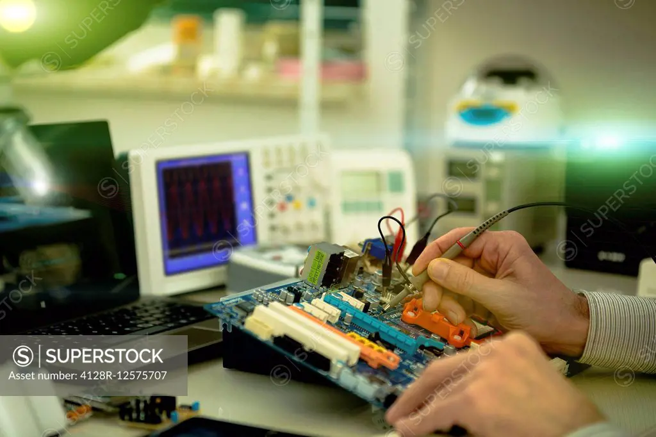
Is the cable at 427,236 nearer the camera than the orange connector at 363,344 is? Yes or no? No
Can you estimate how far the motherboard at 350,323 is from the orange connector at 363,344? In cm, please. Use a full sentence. The segment joining the orange connector at 363,344 and the motherboard at 350,323 has a length of 4.3 cm.
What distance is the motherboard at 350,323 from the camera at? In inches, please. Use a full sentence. The motherboard at 350,323 lies at roughly 31.9 in from the camera.
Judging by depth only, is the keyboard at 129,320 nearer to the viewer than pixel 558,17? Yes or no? Yes
